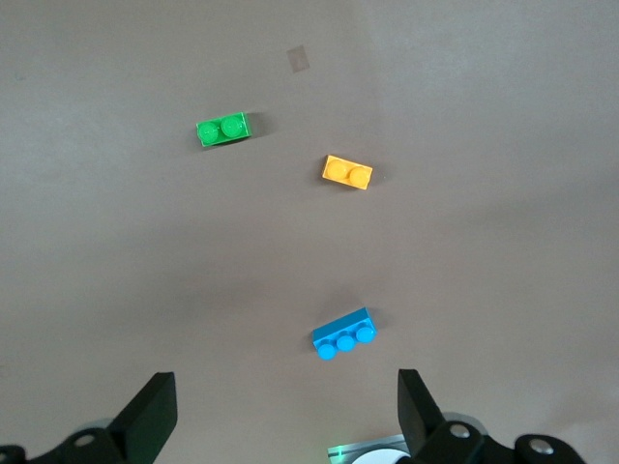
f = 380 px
### After turning the printed photo 180 degrees, which side of the green two-stud brick at (230, 128) is the yellow block at (342, 171) on, right or left?
left

### From the camera's angle, does the yellow block at (342, 171) head right if it's pushed away from the green two-stud brick at (230, 128)?
yes

